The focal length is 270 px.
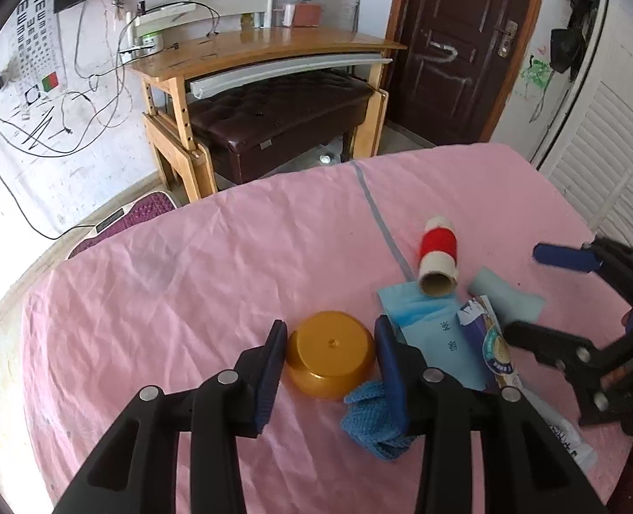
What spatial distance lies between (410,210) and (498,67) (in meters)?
1.687

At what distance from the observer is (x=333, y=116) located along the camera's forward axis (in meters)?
1.065

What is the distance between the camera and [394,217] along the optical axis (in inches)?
7.10

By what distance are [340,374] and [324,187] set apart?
13.5cm

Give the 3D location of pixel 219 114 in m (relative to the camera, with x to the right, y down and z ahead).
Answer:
(-0.355, -0.511, 0.824)

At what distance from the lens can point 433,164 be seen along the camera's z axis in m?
0.228

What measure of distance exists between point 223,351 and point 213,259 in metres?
0.055

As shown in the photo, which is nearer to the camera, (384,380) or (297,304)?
(384,380)

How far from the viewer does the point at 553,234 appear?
191 millimetres

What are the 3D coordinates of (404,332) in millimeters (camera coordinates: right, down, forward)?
(43, 37, 123)

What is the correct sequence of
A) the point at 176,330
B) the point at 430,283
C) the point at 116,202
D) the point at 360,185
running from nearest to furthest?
1. the point at 176,330
2. the point at 430,283
3. the point at 360,185
4. the point at 116,202

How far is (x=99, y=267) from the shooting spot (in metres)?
0.129

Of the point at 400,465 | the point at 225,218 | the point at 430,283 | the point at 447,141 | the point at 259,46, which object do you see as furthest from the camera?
the point at 447,141

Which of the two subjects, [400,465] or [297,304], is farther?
[297,304]

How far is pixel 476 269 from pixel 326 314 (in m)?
0.112

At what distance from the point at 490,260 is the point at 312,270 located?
12.9 centimetres

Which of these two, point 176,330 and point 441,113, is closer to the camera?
point 176,330

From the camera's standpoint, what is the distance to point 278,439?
93 mm

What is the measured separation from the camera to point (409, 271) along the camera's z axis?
0.153 meters

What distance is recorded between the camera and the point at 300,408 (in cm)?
10.4

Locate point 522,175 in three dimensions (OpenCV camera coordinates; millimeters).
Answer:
(255, -103, 249)

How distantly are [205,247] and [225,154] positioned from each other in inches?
30.96

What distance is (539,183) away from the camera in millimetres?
247
